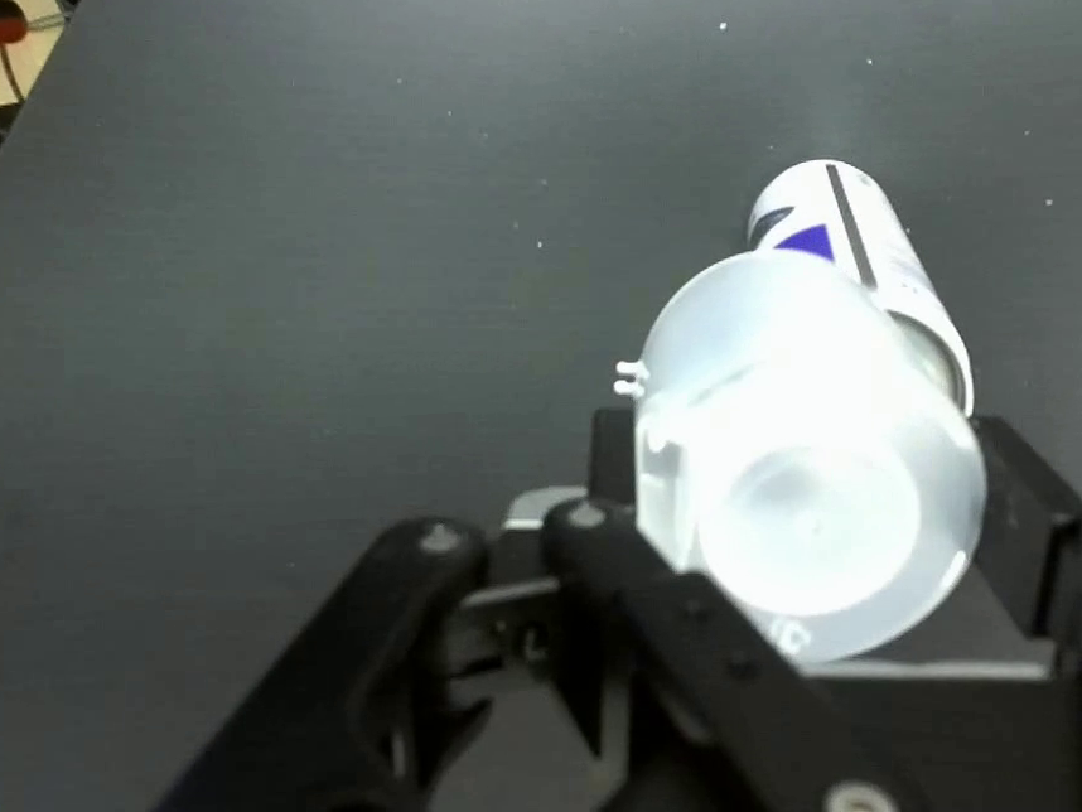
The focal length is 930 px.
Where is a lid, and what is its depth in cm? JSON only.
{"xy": [817, 459], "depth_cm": 14.7}
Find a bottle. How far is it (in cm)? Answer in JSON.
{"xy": [860, 233], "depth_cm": 28.4}
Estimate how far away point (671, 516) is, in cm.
15.9
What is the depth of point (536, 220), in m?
0.410
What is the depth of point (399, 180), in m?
0.411
